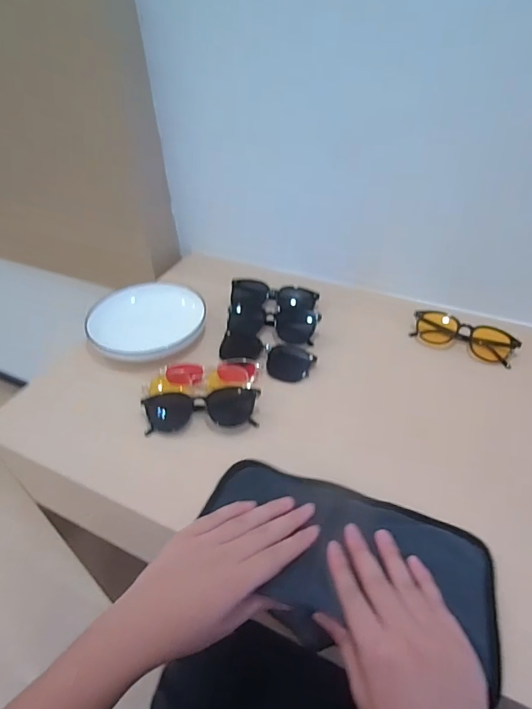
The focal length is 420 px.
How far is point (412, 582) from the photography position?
35.8cm

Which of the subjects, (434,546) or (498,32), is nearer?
(434,546)

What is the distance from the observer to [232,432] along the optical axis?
499 mm

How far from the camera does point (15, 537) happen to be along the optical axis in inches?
50.04

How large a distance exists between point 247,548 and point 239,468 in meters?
0.094

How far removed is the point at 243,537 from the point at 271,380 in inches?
8.57

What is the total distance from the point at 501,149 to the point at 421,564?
0.798m

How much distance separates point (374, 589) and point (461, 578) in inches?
3.24

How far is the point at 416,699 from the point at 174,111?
780 mm

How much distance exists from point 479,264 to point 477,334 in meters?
0.365

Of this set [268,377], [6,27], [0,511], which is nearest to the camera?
[268,377]

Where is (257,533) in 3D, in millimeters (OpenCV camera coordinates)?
(-8, 170, 393)

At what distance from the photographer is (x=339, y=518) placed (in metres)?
0.407

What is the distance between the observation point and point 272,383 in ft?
1.811

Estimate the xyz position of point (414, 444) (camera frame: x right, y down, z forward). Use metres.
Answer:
(0.180, 0.108, 0.504)

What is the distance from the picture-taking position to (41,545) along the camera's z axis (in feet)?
4.167

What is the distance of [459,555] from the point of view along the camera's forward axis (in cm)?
37.9

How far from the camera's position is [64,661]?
332 millimetres

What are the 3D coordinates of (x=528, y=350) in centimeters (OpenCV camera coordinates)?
(36.0, -0.6, 57.2)

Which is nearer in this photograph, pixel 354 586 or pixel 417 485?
pixel 354 586

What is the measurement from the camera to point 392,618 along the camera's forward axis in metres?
0.327

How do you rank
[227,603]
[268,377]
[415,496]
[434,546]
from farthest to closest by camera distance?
[268,377] > [415,496] > [434,546] > [227,603]

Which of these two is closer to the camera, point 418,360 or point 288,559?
point 288,559
